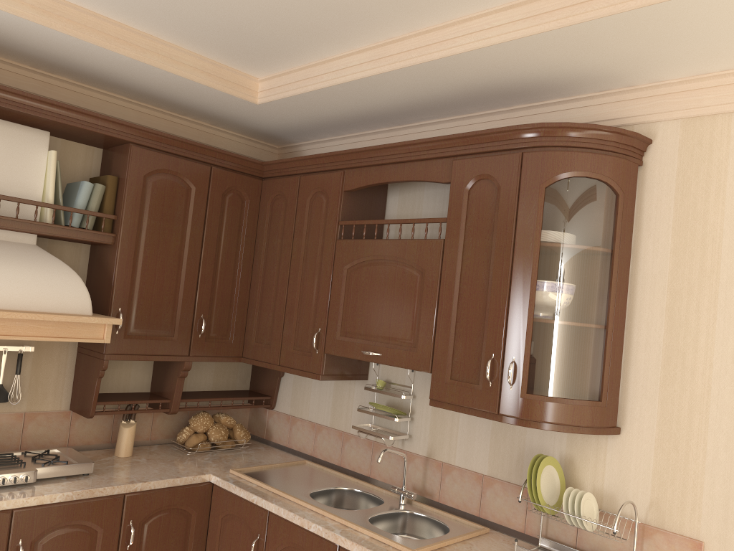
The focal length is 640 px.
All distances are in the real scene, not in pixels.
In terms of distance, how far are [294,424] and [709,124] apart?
2.34 m

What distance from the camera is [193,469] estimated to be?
9.29 feet

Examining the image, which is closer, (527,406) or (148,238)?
(527,406)

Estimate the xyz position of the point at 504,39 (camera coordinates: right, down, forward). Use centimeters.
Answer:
(43, -74, 199)

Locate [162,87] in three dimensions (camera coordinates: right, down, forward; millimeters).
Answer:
(-901, -828, 2797)

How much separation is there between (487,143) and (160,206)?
4.93 feet

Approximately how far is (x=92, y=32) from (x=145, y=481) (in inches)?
69.1

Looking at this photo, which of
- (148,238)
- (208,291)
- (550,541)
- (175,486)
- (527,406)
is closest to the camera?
(527,406)

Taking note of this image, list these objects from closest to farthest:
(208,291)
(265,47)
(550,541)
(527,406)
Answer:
(527,406)
(550,541)
(265,47)
(208,291)

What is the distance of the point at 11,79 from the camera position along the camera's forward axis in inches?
106

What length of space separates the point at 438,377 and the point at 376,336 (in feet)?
1.18

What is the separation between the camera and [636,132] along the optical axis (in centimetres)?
215

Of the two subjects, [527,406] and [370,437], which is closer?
[527,406]

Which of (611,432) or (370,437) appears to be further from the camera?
(370,437)

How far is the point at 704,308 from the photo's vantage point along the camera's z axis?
203 cm

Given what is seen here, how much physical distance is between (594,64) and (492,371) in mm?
1075

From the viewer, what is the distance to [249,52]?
2.56 m

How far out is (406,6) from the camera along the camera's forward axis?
80.3 inches

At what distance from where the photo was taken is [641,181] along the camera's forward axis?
2219 mm

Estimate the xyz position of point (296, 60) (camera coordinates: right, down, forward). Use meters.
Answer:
(-0.29, -0.88, 2.59)

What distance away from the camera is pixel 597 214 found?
2.13m

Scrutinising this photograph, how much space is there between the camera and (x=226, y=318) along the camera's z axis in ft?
10.4

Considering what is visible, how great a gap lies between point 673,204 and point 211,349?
211 cm
